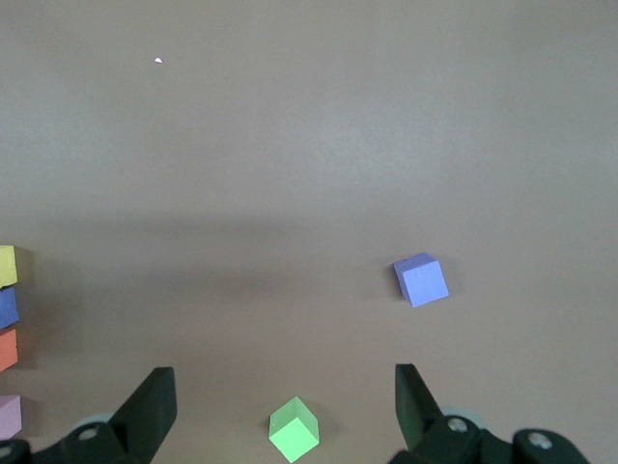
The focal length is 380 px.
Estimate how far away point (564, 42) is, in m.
0.572
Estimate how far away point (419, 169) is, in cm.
59.8
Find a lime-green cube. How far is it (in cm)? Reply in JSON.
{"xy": [294, 434], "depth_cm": 60.2}
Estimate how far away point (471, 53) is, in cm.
57.3
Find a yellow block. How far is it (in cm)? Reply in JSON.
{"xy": [7, 251], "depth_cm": 59.5}
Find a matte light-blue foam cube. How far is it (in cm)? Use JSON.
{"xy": [419, 273], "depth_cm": 56.4}
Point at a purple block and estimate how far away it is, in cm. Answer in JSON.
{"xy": [10, 316], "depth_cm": 60.8}
